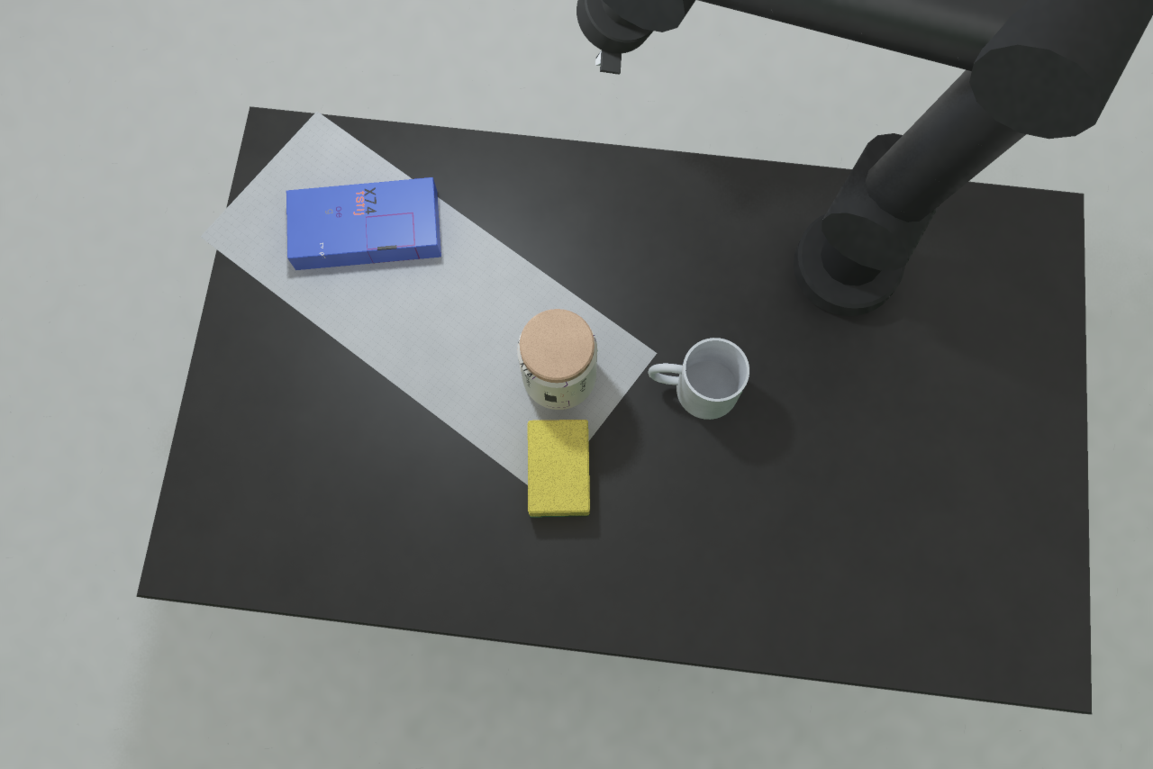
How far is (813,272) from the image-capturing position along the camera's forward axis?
1.229 meters

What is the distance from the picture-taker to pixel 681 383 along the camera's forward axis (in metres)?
1.175

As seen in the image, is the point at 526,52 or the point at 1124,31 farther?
the point at 526,52

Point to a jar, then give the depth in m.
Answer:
[558,358], 1.111 m

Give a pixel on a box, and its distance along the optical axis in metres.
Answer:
[363,223], 1.246 metres

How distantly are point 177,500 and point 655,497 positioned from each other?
55.1 cm

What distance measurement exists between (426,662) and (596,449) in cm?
72.6

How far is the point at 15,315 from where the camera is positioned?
1.927 m

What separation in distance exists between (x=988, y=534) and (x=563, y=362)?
1.723 ft

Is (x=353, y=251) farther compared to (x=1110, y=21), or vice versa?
(x=353, y=251)

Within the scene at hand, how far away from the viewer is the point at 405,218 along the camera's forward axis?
1.248 meters

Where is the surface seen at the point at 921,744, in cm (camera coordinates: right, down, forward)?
(57.0, 59.5, 171.1)

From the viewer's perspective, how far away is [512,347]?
1243 millimetres

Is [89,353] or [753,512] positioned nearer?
[753,512]

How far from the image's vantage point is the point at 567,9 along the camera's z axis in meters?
2.100

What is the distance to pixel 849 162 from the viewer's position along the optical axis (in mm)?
2002

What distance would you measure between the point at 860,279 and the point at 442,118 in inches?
43.13

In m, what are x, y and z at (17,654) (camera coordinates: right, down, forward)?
(-0.950, 0.459, 1.759)

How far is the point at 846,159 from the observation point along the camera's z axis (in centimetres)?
200.4
